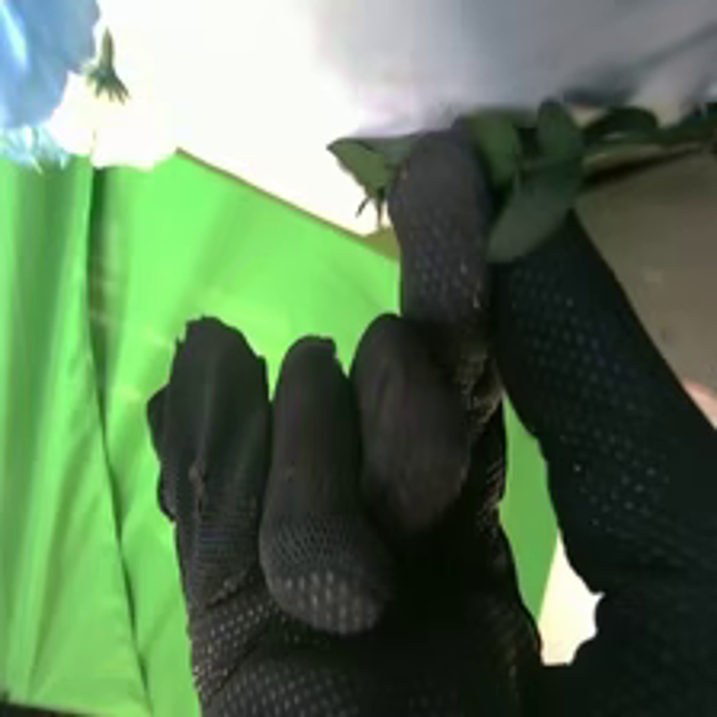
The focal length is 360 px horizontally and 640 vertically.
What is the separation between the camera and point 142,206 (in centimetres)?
107.6

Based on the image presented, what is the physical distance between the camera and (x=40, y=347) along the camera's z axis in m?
1.067

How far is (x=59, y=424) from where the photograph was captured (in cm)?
104.9

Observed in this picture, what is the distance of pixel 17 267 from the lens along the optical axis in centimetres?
103.3

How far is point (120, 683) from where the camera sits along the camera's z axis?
1130 millimetres

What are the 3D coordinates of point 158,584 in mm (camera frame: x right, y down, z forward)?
(-641, 403, 1129)

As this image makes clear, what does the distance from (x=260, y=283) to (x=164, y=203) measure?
0.311m

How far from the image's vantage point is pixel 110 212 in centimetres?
106.1

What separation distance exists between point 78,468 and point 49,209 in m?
0.435

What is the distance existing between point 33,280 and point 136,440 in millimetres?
384

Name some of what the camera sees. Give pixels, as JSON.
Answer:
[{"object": "leafy stem", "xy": [539, 203]}]

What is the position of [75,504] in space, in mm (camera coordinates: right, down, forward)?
(-863, 250, 1077)

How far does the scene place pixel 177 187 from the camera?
1.085 meters

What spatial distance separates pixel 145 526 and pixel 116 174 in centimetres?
60.2

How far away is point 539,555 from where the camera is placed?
4.524ft
